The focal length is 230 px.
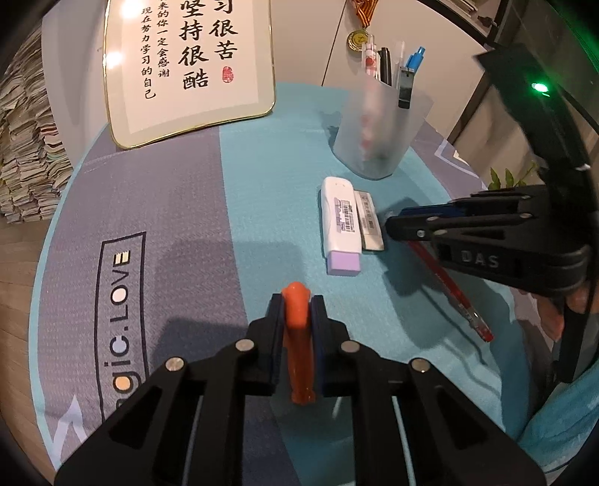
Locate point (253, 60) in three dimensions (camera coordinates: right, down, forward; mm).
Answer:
(-53, -209, 196)

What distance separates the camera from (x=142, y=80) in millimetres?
143

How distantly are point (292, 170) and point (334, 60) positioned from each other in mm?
476

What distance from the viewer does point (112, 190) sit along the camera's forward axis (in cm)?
14.6

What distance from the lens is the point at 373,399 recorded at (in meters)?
0.05

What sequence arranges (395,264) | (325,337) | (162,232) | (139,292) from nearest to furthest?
(325,337)
(139,292)
(162,232)
(395,264)

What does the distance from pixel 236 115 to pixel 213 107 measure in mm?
29

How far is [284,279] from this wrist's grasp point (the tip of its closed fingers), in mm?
18

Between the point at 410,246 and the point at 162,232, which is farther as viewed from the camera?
the point at 410,246

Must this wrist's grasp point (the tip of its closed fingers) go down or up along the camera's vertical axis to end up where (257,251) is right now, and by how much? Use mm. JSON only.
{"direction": "up", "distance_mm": 30}

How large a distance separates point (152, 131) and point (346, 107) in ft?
0.65

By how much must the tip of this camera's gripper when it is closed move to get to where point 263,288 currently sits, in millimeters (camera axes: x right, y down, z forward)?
(-21, -9, 2)

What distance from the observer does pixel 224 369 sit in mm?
63

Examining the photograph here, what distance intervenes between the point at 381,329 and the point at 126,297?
0.16 meters

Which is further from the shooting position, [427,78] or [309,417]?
[427,78]

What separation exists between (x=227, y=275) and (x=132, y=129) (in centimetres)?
18.9

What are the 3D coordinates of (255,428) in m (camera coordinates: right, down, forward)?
(-0.023, 0.093, 0.086)

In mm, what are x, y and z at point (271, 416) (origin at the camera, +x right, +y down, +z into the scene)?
(-15, 87, 91)

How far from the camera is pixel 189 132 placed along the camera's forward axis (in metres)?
0.20

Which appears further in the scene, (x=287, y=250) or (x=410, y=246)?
(x=410, y=246)

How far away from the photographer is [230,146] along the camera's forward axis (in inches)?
7.92

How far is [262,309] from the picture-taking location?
0.411 feet

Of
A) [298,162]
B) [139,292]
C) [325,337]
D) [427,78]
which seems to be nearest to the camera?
[325,337]

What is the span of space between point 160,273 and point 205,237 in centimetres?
3.9

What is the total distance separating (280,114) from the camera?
25.5 centimetres

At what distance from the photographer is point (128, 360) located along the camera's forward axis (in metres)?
0.09

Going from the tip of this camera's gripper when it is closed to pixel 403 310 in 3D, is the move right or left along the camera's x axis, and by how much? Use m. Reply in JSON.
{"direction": "right", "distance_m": 0.071}
